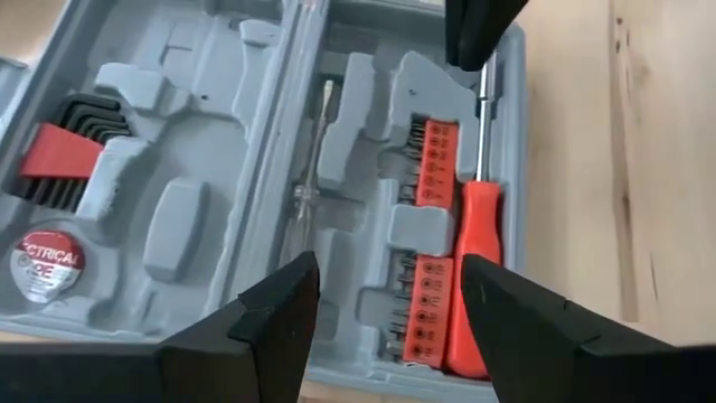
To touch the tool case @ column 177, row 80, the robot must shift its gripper 11.7 centimeters to the left, 5.2 centimeters up and 12.3 centimeters forward.
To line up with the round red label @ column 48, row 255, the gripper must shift left.
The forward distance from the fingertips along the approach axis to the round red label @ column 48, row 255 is 5.8 centimeters.
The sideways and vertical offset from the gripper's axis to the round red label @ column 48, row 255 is 16.2 centimeters to the left and 2.7 centimeters down.
